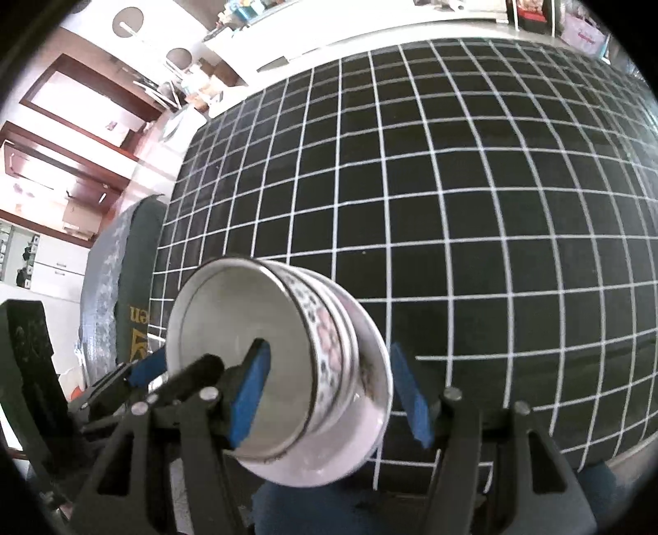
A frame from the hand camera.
Work out how far point (341,76) is from the camera's viewpoint.
[A] 2623 millimetres [B] 638 millimetres [C] 1293 millimetres [D] 314 millimetres
[D] 314 millimetres
Work out how far point (450,203) is from the camera's viewpoint.
[A] 31 millimetres [B] 59 millimetres [C] 214 millimetres [D] 112 millimetres
[C] 214 millimetres
Work out how far point (500,458) is from the camera's viewpoint.
[A] 24 millimetres [B] 53 millimetres [C] 35 millimetres [D] 78 millimetres
[B] 53 millimetres
Work out how far point (297,173) is from the camera's viewpoint.
[A] 1933 millimetres [B] 559 millimetres [C] 1040 millimetres [D] 301 millimetres
[D] 301 millimetres
Work out how far point (467,321) is from the camera's viewpoint.
[A] 408 millimetres [B] 190 millimetres [C] 41 millimetres [D] 89 millimetres
[B] 190 millimetres
